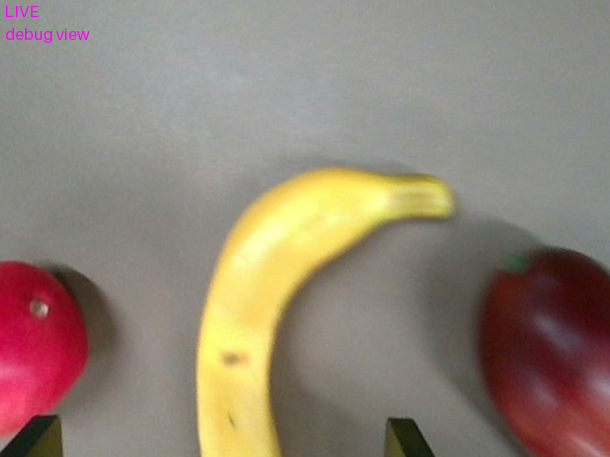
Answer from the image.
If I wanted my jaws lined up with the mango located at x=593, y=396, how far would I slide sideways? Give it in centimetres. right 12.2 centimeters
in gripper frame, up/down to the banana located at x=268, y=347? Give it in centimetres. up 1.1 centimeters
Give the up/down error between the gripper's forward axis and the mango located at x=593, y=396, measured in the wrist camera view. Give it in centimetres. up 0.8 centimeters
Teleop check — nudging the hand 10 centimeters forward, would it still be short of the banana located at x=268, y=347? no
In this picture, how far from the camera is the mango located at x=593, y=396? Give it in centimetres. 18.1 centimeters
